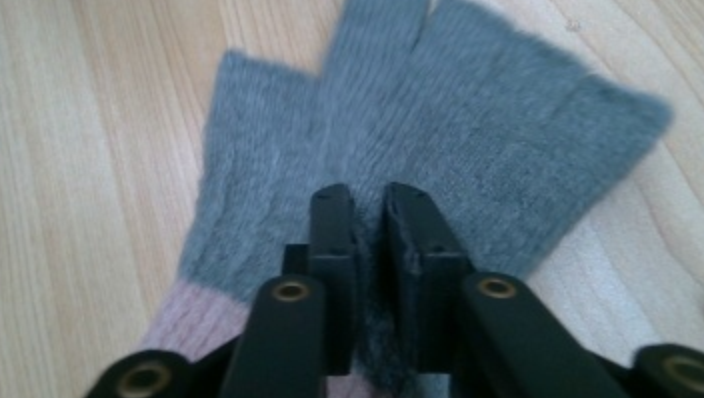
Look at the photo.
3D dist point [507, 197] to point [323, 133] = 5 centimeters.
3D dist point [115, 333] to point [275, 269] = 6 centimeters.
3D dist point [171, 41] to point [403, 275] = 12 centimeters.
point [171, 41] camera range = 14 centimeters.
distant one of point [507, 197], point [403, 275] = Point [507, 197].
